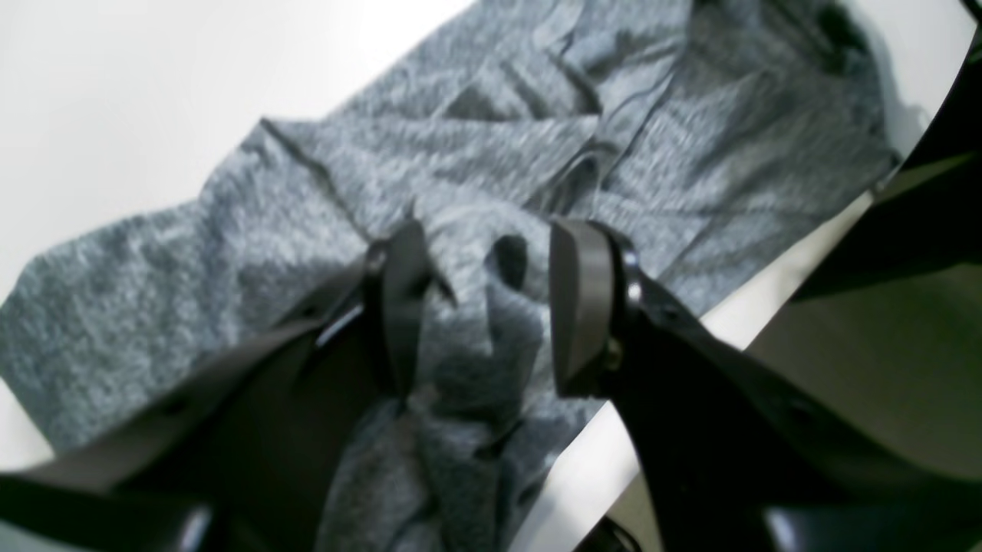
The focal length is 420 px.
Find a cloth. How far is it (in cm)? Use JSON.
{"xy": [673, 117], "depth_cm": 21.1}
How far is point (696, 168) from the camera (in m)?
0.209
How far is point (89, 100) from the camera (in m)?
0.161
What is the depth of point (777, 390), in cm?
6.1
